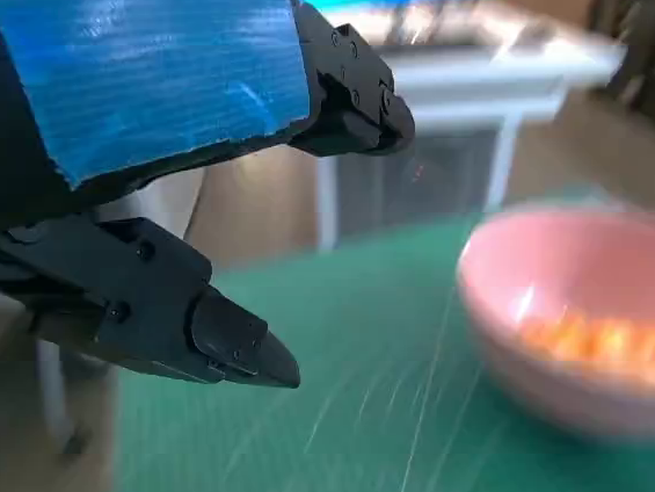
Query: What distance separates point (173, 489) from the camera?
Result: Approximately 28.8 cm
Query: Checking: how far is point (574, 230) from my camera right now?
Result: Approximately 38.1 cm
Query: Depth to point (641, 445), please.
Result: Approximately 30.5 cm
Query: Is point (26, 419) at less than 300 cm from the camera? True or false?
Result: True
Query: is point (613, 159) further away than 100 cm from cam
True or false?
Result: True
